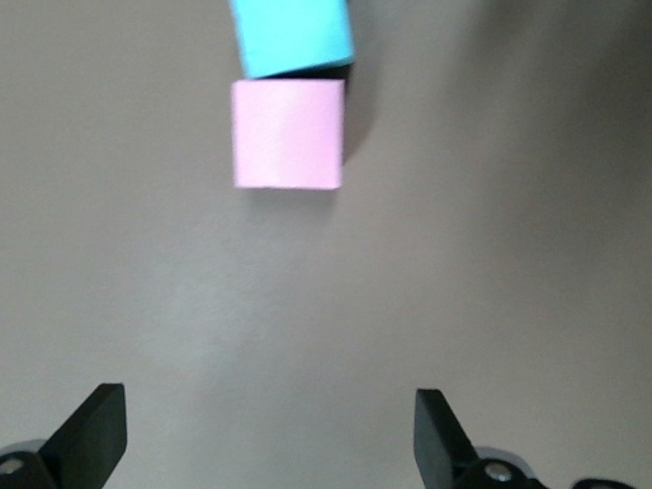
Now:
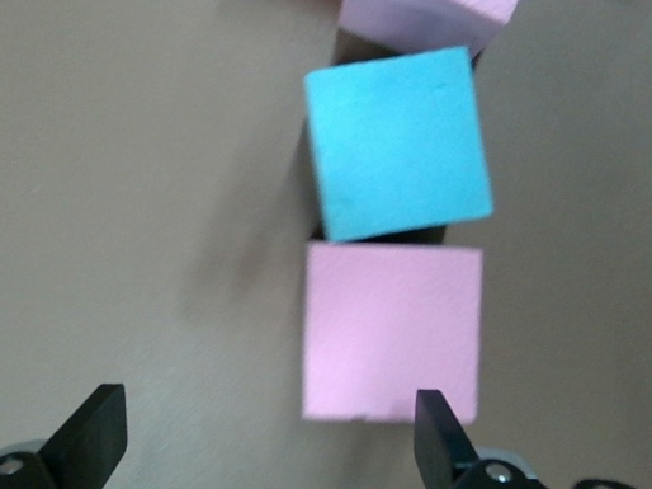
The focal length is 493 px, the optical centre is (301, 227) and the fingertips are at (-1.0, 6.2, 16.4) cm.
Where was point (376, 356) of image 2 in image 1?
[277, 150]
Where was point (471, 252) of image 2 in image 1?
[334, 82]
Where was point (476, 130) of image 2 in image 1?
out of view
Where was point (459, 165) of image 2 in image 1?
[330, 23]
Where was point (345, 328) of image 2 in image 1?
[257, 133]
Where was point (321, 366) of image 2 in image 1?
[244, 157]
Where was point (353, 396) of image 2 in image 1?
[264, 175]
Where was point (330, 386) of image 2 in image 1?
[251, 169]
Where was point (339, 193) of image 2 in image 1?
[252, 46]
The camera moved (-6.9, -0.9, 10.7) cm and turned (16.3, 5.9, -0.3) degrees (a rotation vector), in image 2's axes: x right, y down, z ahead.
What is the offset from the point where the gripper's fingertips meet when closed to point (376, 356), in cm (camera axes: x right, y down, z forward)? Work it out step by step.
Same point in image 1: (277, 150)
Lens distortion: small
Without the rotation = (277, 150) rotated by (-16.3, -5.9, 0.3) degrees = (226, 291)
Parallax in x = 226 - 376 = -150 px
Pixels from centre = 226 - 301 = -75 px
Depth = (focal length · move right - pixels from centre · move ahead) / parallax = (493 · (-6.9) - (-75) · 10.7) / (-150) = (-3401.7 - (-802.5)) / (-150) = -2599.2 / (-150) = 17.3 cm
Right of the camera = (x - centre x) · depth / focal length = (376 - 301) · 17.3 / 493 = 2.6 cm
Down from the camera = (y - centre y) · depth / focal length = (356 - 227) · 17.3 / 493 = 4.5 cm
Offset = (right, down, depth) - fingertips = (2.6, 4.5, 17.3) - (-1.0, 6.2, 16.4) = (3.6, -1.7, 0.9) cm
Would the fingertips close on that exact spot? maybe
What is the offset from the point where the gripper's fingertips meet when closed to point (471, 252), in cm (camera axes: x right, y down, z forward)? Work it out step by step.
Same point in image 1: (334, 82)
Lens distortion: small
Without the rotation = (334, 82) rotated by (-16.3, -5.9, 0.3) degrees = (283, 226)
Parallax in x = 283 - 471 = -188 px
Pixels from centre = 283 - 301 = -18 px
Depth = (focal length · move right - pixels from centre · move ahead) / parallax = (493 · (-6.9) - (-18) · 10.7) / (-188) = (-3401.7 - (-192.6)) / (-188) = -3209.1 / (-188) = 17.1 cm
Right of the camera = (x - centre x) · depth / focal length = (471 - 301) · 17.1 / 493 = 5.9 cm
Down from the camera = (y - centre y) · depth / focal length = (252 - 227) · 17.1 / 493 = 0.9 cm
Offset = (right, down, depth) - fingertips = (5.9, 0.9, 17.1) - (-1.0, 6.2, 16.4) = (6.9, -5.3, 0.7) cm
Would the fingertips close on that exact spot? no
